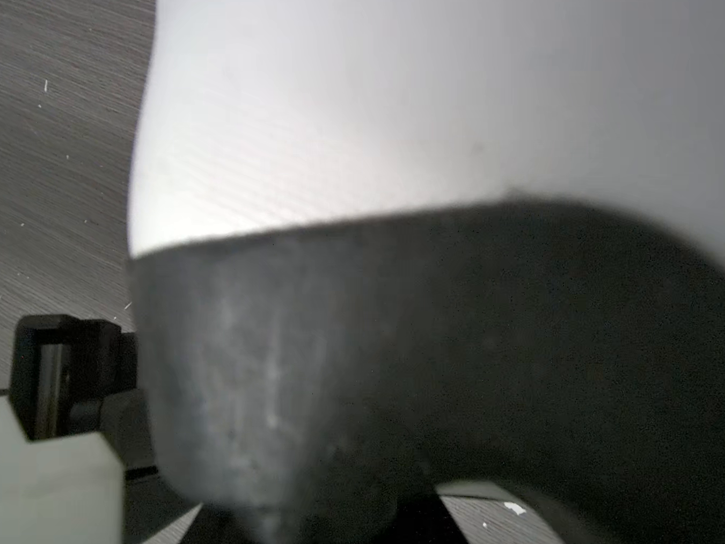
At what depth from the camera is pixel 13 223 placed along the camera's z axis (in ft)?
1.005

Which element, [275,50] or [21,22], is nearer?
[275,50]

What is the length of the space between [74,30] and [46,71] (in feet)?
0.145

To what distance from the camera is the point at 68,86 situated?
0.302 meters

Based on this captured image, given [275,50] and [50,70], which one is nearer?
[275,50]

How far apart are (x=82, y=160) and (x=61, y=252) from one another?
79 mm

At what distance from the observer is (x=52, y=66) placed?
305 millimetres

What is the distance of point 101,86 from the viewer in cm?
29.8

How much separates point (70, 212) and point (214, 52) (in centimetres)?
34.4

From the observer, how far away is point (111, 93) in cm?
29.6

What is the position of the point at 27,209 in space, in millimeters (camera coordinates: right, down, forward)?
(-310, -55, 305)

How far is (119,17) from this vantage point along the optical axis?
29.7cm

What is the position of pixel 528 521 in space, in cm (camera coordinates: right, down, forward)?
(10.5, 15.1, 24.3)

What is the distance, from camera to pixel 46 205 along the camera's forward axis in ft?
0.990

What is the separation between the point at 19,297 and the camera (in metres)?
0.303

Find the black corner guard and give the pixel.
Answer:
[387, 368]

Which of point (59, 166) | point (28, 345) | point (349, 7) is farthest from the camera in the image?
point (59, 166)
